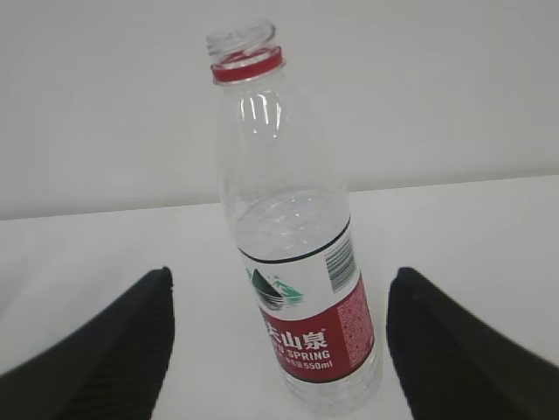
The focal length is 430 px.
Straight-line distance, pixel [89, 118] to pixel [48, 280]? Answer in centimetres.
18.9 cm

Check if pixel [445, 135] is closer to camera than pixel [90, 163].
yes

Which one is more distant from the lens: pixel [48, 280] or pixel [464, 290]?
pixel [48, 280]

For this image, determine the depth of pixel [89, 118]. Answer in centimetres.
51.0 cm

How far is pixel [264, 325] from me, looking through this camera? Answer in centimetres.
33.4 cm

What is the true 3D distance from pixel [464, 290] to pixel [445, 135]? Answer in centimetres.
17.8 cm

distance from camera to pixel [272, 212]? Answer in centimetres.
19.7 cm

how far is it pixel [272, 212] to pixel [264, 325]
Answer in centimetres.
16.7 cm

